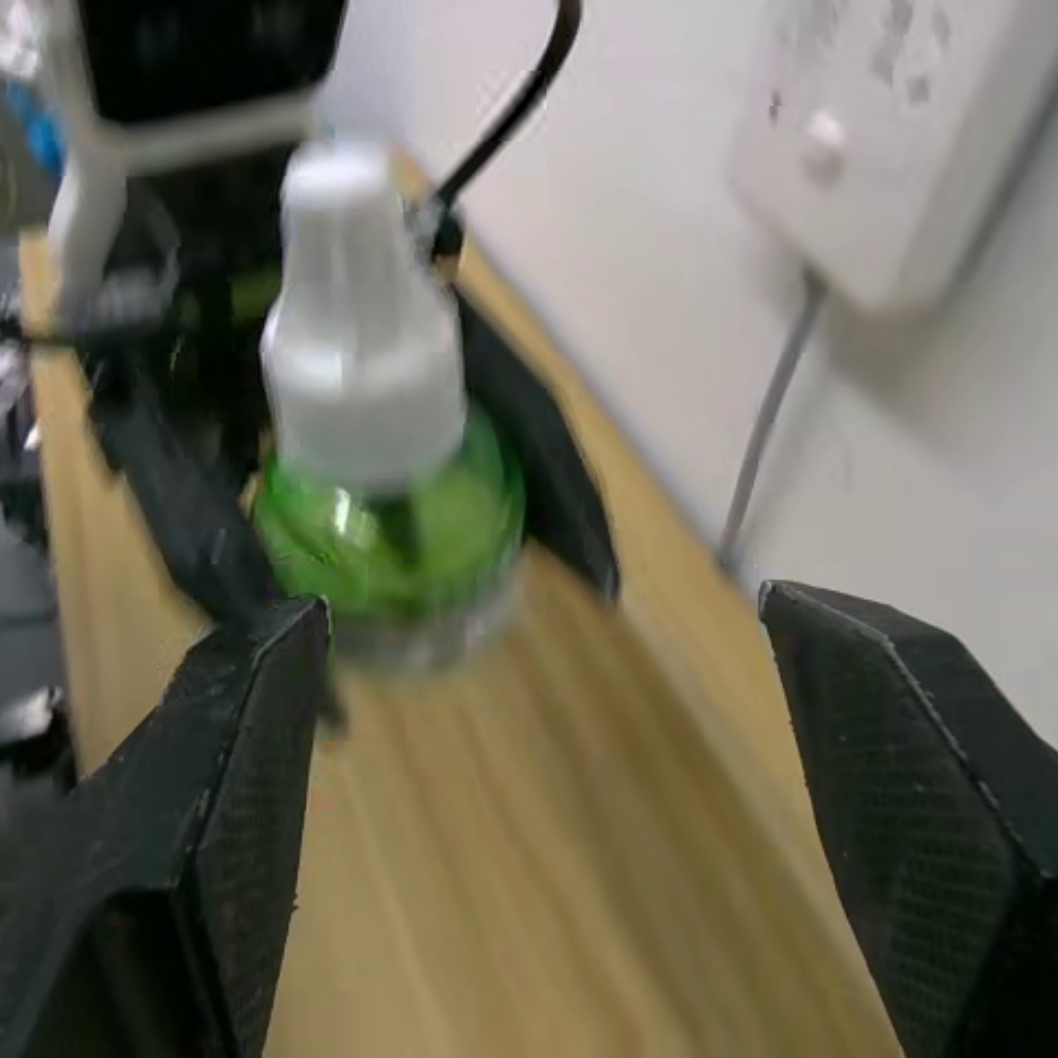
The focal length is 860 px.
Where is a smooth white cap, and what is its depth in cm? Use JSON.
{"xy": [360, 347], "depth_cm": 10.1}
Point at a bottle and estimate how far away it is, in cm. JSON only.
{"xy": [391, 494], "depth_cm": 12.3}
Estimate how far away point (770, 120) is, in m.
0.27
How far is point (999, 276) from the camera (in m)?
0.24
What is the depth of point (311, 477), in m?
0.12
